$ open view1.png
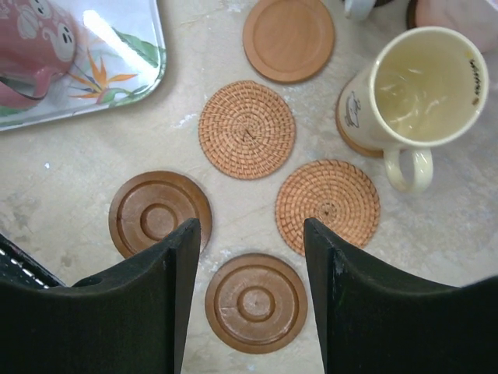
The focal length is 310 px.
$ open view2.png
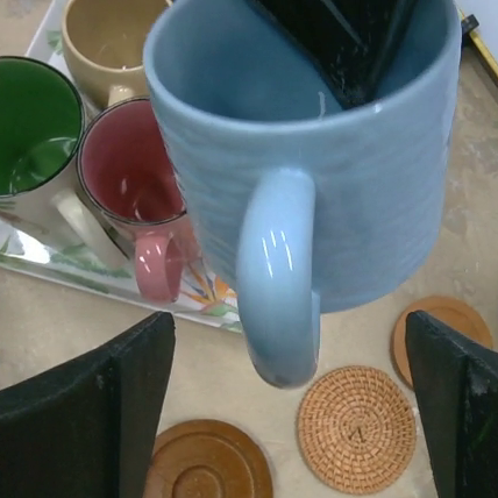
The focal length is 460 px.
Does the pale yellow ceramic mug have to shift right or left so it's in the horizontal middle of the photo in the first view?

left

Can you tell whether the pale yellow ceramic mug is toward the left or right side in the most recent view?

left

